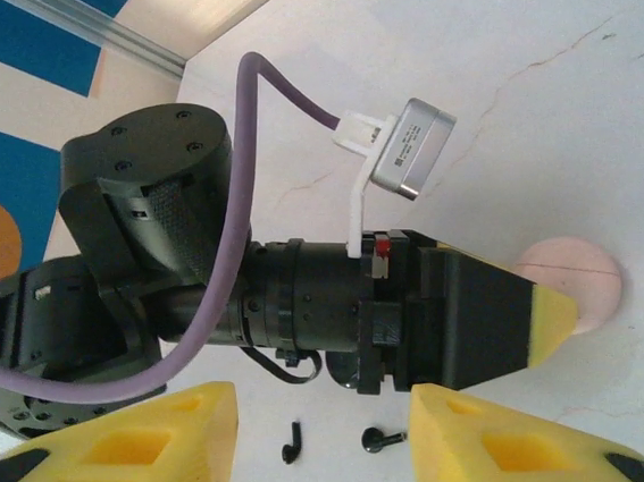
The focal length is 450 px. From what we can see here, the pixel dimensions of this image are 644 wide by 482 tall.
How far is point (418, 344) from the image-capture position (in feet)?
0.62

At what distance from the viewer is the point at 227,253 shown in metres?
0.15

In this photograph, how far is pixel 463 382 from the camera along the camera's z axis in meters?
0.18

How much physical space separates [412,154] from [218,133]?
8.4cm

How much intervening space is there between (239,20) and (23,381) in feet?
2.21

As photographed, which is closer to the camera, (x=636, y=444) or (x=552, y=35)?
(x=636, y=444)

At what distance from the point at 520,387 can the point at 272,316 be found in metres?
0.15

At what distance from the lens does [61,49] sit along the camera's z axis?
0.75 m

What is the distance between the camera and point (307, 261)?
0.685 feet

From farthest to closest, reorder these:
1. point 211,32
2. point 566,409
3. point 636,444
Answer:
point 211,32, point 566,409, point 636,444

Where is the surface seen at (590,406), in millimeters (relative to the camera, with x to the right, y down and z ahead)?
(133, 83, 221)

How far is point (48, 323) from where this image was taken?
0.633 ft

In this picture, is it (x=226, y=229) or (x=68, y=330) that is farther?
(x=68, y=330)

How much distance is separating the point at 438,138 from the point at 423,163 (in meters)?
0.01

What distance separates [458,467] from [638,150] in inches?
9.38

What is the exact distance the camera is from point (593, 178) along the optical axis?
247mm

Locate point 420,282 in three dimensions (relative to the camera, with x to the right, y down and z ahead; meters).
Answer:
(0.042, 0.018, 0.192)

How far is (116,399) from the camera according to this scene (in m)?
0.15

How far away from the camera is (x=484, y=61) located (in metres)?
0.32

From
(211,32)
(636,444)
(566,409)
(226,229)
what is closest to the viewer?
(226,229)

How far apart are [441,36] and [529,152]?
139mm

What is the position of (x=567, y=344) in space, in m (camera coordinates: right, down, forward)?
(0.130, 0.055, 0.236)
